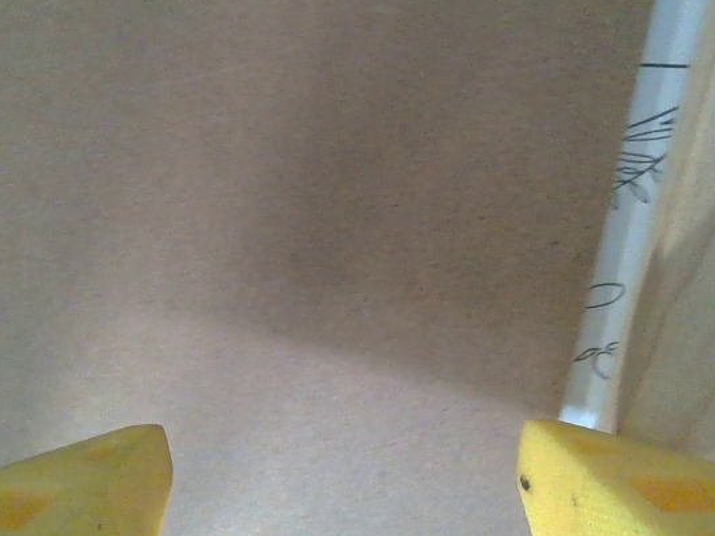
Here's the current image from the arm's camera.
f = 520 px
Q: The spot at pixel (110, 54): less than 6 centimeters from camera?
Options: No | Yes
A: No
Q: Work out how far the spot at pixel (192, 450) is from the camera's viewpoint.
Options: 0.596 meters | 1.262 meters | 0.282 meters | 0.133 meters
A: 0.133 meters
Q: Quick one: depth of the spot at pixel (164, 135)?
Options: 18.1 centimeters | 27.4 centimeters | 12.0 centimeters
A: 12.0 centimeters
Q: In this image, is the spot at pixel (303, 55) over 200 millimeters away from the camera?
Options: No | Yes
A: No
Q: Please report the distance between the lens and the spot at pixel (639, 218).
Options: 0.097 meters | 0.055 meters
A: 0.097 meters
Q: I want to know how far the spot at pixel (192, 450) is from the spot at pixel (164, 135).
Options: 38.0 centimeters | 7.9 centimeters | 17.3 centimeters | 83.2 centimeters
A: 7.9 centimeters
